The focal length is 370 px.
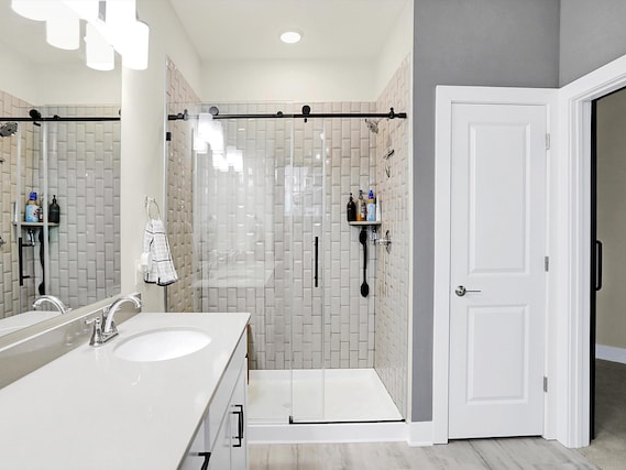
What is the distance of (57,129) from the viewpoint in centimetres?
120

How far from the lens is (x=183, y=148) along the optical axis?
8.31 ft

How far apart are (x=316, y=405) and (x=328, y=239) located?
1.29 m

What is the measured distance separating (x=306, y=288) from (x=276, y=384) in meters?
0.74

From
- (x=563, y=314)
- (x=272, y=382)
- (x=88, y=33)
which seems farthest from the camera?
(x=272, y=382)

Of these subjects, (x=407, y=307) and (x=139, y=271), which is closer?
(x=139, y=271)

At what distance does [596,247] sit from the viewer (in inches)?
92.1

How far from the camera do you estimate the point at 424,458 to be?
213 centimetres

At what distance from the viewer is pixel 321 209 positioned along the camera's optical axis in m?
2.65

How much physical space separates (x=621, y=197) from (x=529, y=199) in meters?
2.07

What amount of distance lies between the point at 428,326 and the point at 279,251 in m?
1.12

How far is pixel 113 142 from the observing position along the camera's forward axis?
1.62 m

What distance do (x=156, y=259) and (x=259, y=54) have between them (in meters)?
2.08

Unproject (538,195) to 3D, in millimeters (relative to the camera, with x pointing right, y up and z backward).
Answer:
(1388, 244, -2321)

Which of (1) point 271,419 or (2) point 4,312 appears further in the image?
(1) point 271,419

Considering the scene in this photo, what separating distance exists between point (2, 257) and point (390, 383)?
8.08 ft

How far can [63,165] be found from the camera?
125 cm

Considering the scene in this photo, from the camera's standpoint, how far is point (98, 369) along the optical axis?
1.10 m

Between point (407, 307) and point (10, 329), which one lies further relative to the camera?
point (407, 307)

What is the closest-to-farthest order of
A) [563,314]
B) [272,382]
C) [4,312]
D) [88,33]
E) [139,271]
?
[4,312]
[88,33]
[139,271]
[563,314]
[272,382]

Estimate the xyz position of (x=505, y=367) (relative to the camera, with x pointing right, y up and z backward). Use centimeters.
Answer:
(119, -82, -232)

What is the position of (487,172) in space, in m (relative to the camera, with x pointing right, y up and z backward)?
(1.07, 0.38, -2.29)

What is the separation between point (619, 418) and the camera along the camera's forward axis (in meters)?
2.57
